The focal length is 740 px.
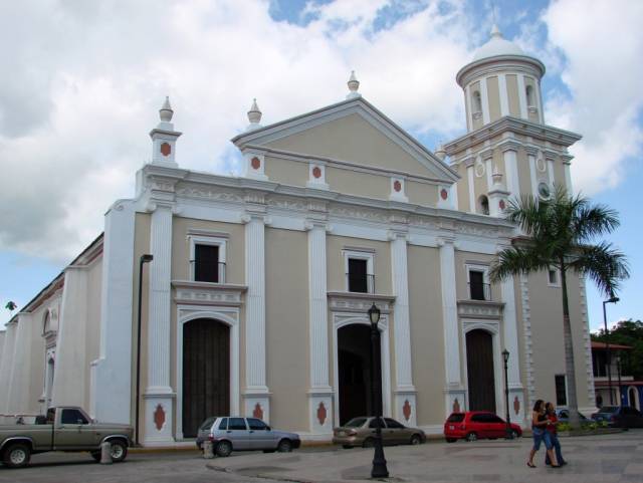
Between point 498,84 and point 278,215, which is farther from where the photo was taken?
point 498,84

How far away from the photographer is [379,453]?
15.7 metres

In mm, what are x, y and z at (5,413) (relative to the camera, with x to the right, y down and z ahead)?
(-17229, 9368, 40188)

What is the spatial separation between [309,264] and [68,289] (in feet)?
34.2

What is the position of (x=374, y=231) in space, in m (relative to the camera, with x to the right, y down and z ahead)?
(2.29, -0.44, 31.95)

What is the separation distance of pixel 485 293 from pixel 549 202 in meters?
6.66

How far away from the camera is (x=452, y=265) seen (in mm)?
33688

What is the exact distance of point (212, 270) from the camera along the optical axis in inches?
1093

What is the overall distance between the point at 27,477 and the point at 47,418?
3954mm

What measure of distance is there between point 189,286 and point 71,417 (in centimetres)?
754

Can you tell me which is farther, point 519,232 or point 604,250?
point 519,232

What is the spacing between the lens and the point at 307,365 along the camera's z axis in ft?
94.5

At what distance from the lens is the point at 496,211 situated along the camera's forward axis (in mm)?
36750

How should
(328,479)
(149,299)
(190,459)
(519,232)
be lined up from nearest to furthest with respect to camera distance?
(328,479)
(190,459)
(149,299)
(519,232)

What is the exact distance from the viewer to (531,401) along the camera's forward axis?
34.8 m

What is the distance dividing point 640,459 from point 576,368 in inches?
843

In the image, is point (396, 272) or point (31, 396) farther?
point (31, 396)

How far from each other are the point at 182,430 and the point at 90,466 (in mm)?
6672

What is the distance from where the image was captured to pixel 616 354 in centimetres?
5447

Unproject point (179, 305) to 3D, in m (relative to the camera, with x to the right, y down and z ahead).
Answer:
(-5.11, 2.31, 26.50)

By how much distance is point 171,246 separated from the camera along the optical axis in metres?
26.8

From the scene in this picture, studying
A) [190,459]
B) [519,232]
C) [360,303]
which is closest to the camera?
[190,459]

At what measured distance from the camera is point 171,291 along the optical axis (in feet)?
86.8
